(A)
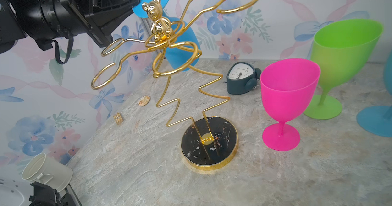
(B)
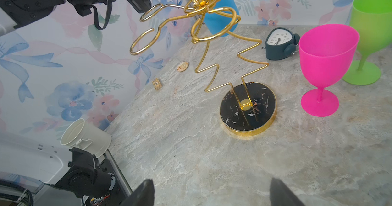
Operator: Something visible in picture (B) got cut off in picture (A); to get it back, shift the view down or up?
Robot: Down
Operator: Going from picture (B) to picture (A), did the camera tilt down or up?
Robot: Up
